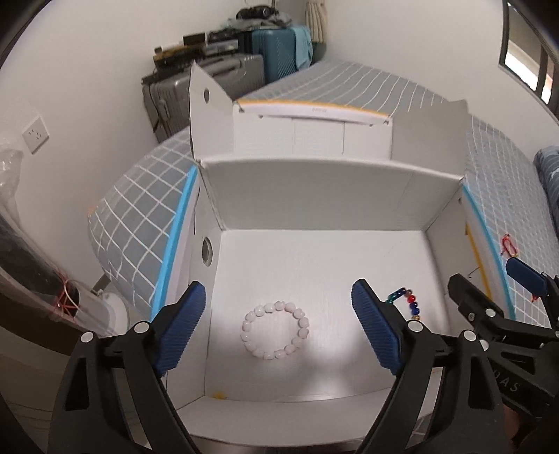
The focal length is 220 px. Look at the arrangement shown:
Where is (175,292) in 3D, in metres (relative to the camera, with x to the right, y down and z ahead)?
(-0.076, 0.047, 0.143)

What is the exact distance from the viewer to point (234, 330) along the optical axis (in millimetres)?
221

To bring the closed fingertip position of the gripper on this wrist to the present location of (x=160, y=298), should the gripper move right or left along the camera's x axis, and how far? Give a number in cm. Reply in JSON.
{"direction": "left", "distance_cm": 8.0}

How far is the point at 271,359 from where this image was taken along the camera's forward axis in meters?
0.203

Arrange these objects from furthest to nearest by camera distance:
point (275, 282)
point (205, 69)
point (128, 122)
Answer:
point (128, 122) > point (205, 69) > point (275, 282)

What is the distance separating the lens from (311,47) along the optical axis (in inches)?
31.79

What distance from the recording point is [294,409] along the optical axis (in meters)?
0.167

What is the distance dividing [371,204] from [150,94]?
2.523 feet

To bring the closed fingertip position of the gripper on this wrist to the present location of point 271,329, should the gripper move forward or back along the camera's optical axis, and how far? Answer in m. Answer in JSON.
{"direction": "forward", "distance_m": 0.090}

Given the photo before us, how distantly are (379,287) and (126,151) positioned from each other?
0.911 meters

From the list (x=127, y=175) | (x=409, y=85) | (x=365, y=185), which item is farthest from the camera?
(x=409, y=85)

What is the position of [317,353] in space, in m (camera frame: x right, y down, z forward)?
(0.043, 0.137, 0.207)

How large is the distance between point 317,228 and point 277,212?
0.213 ft

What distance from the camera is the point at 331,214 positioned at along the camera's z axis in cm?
27.0

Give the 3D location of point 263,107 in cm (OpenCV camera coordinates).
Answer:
(-2.9, -24.5, 38.0)

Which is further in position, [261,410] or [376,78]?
[376,78]

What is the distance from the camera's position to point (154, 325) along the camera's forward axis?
71 mm

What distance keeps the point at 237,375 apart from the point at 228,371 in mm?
11

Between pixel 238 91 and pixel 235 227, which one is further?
pixel 238 91

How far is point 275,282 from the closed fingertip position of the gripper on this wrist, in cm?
12.8

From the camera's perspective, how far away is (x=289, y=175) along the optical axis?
8.56 inches

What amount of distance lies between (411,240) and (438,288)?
89 mm

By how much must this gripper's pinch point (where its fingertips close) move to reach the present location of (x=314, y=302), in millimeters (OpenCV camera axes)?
(43, 52, 110)

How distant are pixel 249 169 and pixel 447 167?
28.1 cm

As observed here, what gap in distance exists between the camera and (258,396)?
179mm

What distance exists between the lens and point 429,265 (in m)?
0.264

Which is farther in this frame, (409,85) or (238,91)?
(409,85)
